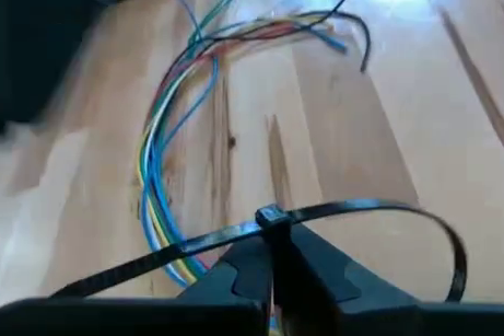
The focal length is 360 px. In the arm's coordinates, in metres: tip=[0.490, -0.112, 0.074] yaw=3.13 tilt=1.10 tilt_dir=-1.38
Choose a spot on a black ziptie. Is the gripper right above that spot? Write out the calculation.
Black ziptie: pixel (370, 208)
Going straight down, the gripper lands at: (321, 305)
Error right in the picture ≈ 0.031 m
Error up in the picture ≈ 0.038 m
Picture right, in the arm's axes = (cos(yaw), sin(yaw)) = (cos(3.13), sin(3.13)) = (-1.000, 0.012)
Picture up, in the arm's axes = (-sin(yaw), cos(yaw)) = (-0.012, -1.000)
Move = error right × picture right + error up × picture up = 0.031 × (-1.000, 0.012) + 0.038 × (-0.012, -1.000) = (-0.031, -0.038) m
New position = tip + move = (0.490, -0.112) + (-0.031, -0.038) = (0.459, -0.150) m
Length of the move = √((-0.031)² + (-0.038)²) = 0.049 m
Lined up (within 0.02 m)? 0.049 ≥ 0.02, so no
